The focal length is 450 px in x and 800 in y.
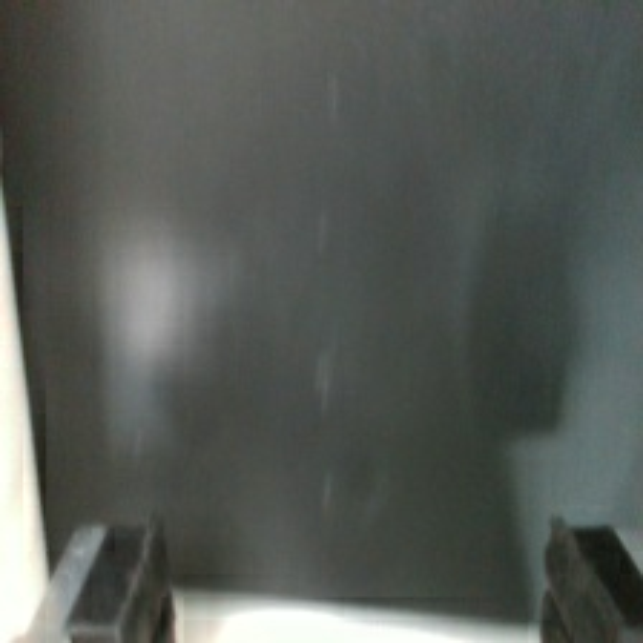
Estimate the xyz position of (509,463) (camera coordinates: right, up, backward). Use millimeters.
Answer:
(39, -17, -96)

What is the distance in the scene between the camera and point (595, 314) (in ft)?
0.285

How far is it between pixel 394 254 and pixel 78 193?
0.055m

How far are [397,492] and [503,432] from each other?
2.3 centimetres

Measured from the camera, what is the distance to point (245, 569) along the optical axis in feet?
0.333

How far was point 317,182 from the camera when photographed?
78 mm

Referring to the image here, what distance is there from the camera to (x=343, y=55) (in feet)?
0.239

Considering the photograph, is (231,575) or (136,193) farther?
(231,575)

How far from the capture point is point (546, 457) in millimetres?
96

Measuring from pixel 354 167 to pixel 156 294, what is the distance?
38mm

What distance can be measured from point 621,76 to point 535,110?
0.047 ft

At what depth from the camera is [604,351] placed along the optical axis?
8.9cm

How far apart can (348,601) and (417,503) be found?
0.022m

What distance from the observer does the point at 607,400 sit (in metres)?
0.092

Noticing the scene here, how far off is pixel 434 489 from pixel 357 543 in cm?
1.8

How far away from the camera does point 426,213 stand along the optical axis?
0.080 m

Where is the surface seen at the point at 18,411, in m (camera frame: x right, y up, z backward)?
(-0.055, -0.010, -0.082)

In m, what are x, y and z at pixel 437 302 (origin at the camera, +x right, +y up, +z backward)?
(0.021, 0.001, -0.085)

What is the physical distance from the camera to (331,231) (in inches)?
3.18

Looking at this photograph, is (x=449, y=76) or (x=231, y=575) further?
(x=231, y=575)

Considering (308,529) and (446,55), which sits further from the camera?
(308,529)
